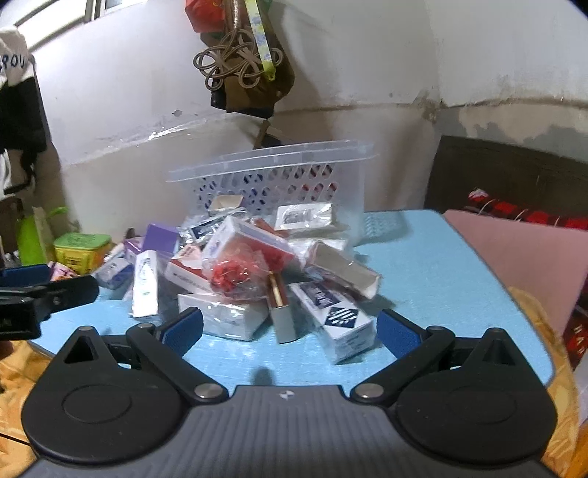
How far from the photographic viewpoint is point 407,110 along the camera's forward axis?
3.487 feet

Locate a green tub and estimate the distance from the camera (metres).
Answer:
(81,248), 0.868 metres

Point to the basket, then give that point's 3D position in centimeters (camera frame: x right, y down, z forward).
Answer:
(272, 177), at (-2.3, -7.9, 30.8)

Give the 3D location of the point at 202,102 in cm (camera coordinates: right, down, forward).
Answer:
(-35.1, -55.7, 92.4)

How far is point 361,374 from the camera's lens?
0.164 metres

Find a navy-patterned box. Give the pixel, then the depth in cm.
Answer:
(338,320), 17.7 cm

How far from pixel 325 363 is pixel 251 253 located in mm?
103

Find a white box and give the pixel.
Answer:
[228, 318]

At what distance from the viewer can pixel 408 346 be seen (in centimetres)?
9.3

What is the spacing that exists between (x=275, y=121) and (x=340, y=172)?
2.724 feet

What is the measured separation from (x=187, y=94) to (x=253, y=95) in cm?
34.8

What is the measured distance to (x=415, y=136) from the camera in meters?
1.112

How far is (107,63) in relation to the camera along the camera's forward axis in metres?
0.757

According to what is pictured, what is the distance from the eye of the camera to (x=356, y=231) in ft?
1.118

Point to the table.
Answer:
[423, 265]

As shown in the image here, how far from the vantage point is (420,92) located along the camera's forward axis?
3.394ft

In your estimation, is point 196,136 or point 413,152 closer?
point 196,136

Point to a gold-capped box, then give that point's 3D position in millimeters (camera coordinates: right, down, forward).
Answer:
(281, 313), at (-8, 48, 192)

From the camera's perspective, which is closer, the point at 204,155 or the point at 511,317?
the point at 511,317

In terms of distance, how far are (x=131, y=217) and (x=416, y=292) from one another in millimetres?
1145

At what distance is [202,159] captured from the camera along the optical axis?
1006 millimetres

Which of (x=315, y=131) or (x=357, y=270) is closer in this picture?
(x=357, y=270)

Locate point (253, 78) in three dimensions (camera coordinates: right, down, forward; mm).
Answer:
(-119, -506, 716)
